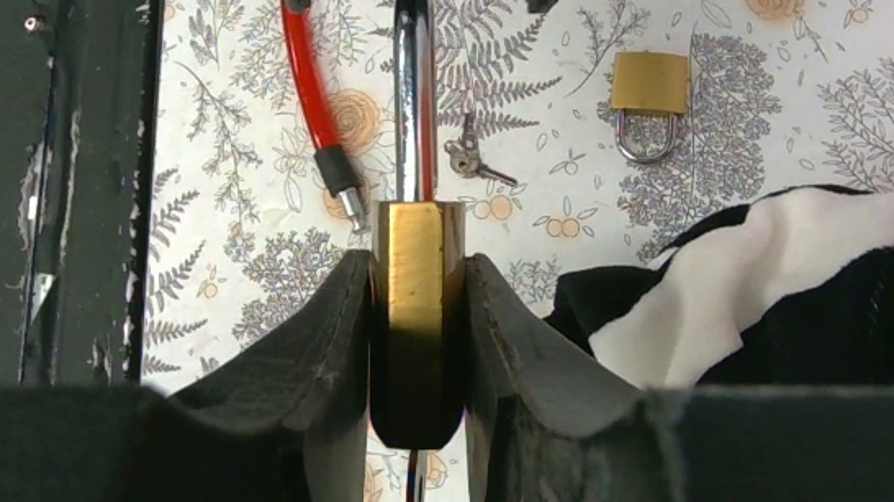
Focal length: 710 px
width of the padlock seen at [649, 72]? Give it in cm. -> 3.7 cm.
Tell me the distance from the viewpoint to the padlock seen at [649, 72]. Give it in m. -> 0.360 m.
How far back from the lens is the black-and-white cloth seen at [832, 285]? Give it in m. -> 0.255 m.
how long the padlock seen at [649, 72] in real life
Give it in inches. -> 2.2 in.
